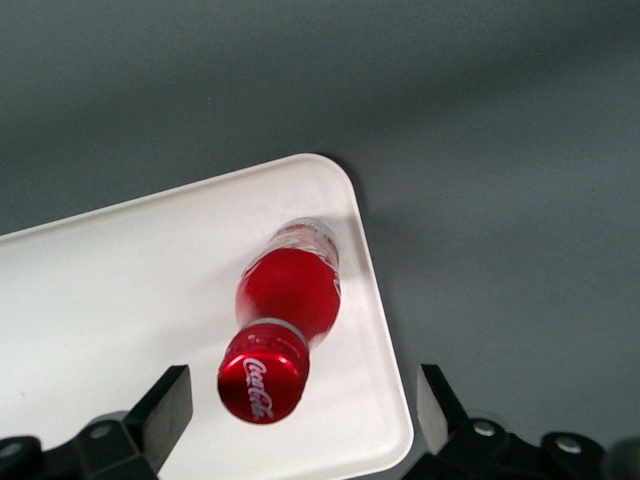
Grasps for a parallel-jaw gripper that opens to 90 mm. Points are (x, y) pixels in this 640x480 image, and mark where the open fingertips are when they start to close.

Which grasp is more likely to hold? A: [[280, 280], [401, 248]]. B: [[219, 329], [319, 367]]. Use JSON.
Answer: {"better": "B", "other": "finger_hits_object"}

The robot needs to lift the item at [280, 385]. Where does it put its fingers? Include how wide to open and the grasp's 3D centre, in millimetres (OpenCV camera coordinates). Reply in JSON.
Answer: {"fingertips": [[208, 330], [333, 363]], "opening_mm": 52, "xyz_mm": [-22, 43, 155]}

